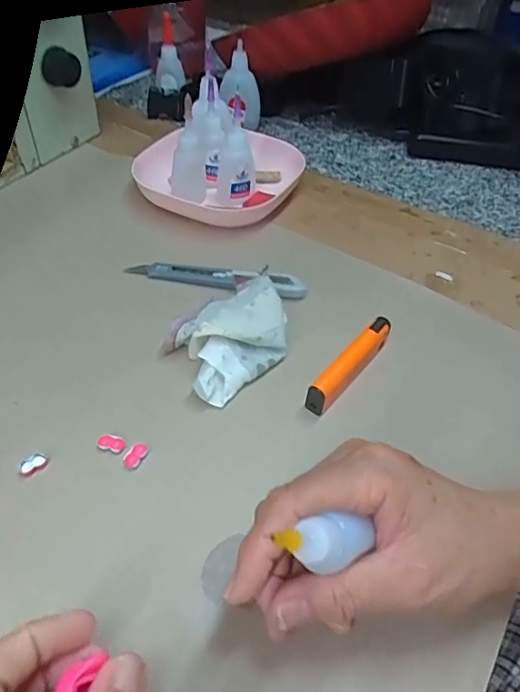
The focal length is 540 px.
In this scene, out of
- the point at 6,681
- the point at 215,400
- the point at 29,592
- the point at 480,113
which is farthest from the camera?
the point at 480,113

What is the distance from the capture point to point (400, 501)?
21.4 cm

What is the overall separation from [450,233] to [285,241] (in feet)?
0.488

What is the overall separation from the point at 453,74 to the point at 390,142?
0.296 feet

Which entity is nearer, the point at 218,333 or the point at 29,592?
the point at 29,592

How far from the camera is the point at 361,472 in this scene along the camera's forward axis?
0.215 metres

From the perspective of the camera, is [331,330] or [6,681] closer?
[6,681]

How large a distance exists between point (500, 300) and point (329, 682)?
30.2 cm

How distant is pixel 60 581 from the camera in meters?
0.265

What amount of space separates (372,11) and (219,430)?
0.442 meters

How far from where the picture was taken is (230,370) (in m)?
0.331

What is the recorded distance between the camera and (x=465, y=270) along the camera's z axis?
17.17 inches

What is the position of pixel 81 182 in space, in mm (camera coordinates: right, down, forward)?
(-174, -160, 524)

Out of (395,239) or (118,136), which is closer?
(395,239)

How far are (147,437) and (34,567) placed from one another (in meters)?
0.088

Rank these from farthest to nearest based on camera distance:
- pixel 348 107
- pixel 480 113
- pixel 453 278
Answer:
pixel 348 107, pixel 480 113, pixel 453 278

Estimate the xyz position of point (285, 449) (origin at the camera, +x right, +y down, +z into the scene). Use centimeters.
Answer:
(1.5, 6.1, 31.7)

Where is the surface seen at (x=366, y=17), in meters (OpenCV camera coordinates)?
(0.103, -0.316, 0.516)

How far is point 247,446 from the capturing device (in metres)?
0.316

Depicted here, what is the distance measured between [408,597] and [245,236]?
1.030ft

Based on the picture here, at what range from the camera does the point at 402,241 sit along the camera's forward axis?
1.527 feet

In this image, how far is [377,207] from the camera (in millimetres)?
496

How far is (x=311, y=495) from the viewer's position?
0.212 metres
